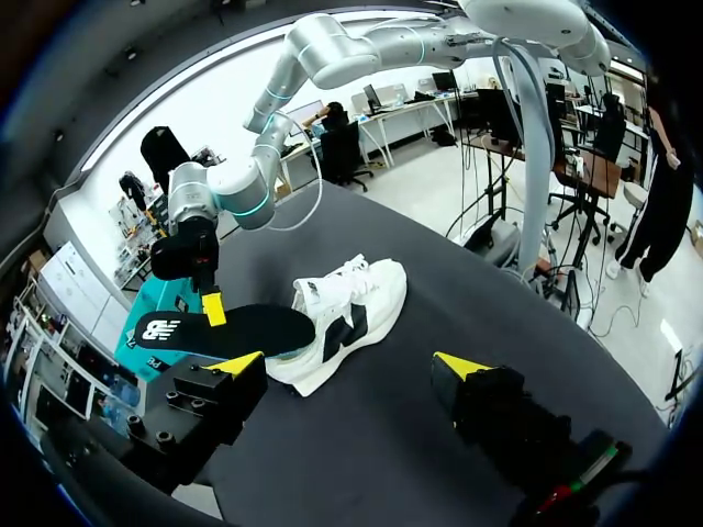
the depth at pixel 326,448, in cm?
25.9cm
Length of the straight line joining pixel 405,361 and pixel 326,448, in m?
0.179m
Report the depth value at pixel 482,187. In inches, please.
74.8in
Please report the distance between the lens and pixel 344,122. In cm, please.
199.4cm
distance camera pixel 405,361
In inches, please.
12.8in
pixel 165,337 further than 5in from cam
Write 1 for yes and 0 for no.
1
